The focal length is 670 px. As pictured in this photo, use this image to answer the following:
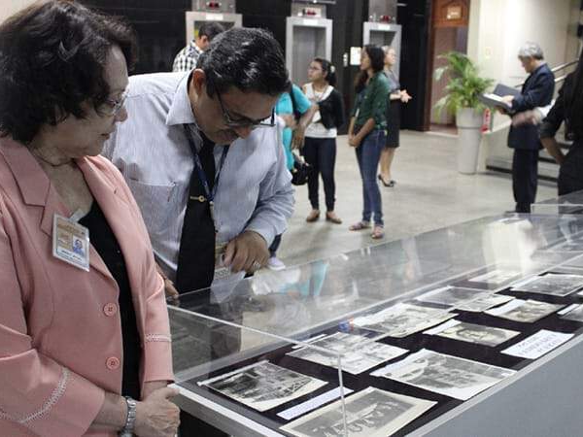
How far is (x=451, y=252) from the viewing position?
8.85ft

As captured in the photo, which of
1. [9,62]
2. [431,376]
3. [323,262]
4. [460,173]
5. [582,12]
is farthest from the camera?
[582,12]

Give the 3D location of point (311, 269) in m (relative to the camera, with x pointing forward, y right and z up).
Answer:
(2.36, 0.07, -0.18)

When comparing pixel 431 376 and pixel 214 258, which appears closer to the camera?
pixel 431 376

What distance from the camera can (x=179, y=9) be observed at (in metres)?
9.75

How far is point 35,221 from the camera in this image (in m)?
1.11

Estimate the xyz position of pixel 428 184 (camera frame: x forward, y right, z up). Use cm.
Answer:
(853, 177, 44)

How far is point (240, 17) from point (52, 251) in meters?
10.1

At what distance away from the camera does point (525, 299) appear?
2140 millimetres

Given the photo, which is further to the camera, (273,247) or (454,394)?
(273,247)

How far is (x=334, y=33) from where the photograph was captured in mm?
12398

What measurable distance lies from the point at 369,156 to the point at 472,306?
4.15 m

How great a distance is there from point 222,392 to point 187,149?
0.68 m

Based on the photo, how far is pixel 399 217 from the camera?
6.79 meters

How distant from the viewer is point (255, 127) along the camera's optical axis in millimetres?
1775

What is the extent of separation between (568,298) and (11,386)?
5.62 ft

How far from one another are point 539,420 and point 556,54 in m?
11.2

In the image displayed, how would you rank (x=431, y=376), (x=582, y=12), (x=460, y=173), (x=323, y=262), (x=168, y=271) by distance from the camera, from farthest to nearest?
(x=582, y=12), (x=460, y=173), (x=323, y=262), (x=168, y=271), (x=431, y=376)

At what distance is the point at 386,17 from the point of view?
43.2 feet

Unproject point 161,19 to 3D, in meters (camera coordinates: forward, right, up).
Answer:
(9.60, -1.86, 2.84)

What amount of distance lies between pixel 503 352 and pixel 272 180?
830 mm

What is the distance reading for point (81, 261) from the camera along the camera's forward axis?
1.14 metres

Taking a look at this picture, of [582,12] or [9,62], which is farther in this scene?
[582,12]
